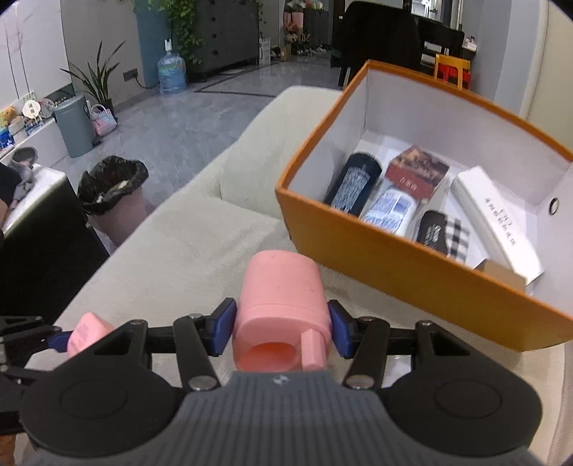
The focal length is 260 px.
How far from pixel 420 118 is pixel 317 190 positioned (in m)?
0.172

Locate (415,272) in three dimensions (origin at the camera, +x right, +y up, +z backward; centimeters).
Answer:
(9.5, -2.3, -17.5)

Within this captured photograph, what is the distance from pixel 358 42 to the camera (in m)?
1.467

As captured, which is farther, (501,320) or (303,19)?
(303,19)

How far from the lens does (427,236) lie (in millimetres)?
246

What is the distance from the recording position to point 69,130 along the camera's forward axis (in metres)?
1.234

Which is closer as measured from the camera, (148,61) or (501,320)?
(501,320)

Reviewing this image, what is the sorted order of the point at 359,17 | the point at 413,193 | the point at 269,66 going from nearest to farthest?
the point at 413,193 < the point at 359,17 < the point at 269,66

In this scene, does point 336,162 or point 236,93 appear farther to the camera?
point 236,93

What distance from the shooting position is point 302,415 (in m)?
0.045

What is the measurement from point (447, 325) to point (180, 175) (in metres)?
1.165

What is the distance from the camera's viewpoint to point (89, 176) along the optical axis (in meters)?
0.704

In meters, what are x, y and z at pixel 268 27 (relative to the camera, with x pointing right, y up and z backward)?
(-0.207, 3.141, -3.035)

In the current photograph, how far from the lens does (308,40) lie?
3.834 meters

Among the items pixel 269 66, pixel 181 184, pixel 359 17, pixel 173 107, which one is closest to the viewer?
pixel 181 184

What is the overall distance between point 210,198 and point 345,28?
1857 mm

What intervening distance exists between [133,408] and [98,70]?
240.0 cm

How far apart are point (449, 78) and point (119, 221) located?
2251 mm

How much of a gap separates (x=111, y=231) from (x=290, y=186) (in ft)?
2.469

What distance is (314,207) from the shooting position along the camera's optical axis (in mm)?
180

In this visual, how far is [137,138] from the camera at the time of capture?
1486 mm

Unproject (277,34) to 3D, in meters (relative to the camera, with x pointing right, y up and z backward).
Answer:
(-0.085, 3.207, -3.298)

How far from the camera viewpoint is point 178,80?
2.130m
